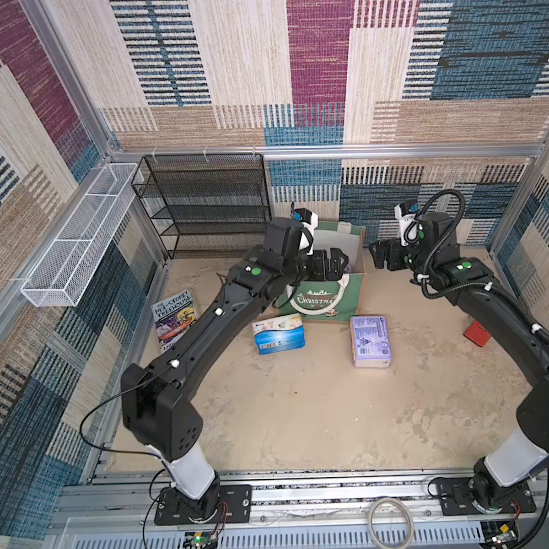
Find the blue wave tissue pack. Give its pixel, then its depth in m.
(281, 333), 0.922 m
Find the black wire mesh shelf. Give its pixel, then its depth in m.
(192, 201), 1.110 m
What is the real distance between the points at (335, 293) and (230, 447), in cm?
45.5
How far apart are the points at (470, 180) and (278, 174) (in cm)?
58.6
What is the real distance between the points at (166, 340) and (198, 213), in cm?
42.0
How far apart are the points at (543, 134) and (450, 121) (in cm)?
26.4
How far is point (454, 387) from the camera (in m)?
0.915
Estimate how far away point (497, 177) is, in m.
1.059
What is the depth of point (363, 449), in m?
0.822
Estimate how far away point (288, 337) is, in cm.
92.2
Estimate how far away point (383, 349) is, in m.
0.919
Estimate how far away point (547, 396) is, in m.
0.450
